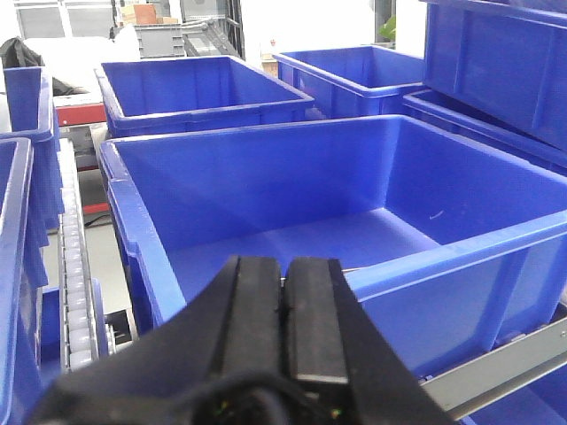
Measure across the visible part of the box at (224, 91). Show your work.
Physical size: about 35.4 cm
Endpoints: (104, 100), (292, 87)
Size in the image = sqrt((292 - 104)^2 + (100 - 87)^2) = 188 px
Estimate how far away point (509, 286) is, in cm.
42.8
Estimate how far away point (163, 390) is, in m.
0.06
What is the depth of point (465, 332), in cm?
44.5
